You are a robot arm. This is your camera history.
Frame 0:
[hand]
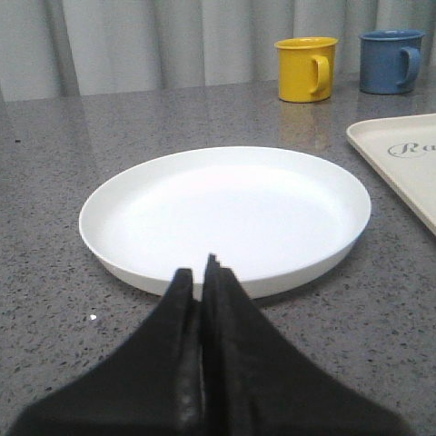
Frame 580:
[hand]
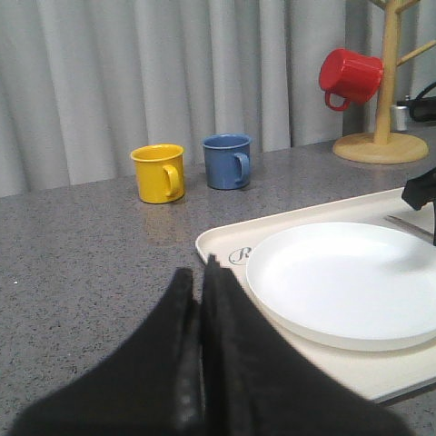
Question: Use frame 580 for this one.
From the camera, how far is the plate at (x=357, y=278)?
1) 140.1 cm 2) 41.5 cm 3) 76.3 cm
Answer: 2)

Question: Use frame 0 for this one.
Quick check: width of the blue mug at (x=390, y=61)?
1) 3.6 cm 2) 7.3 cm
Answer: 2)

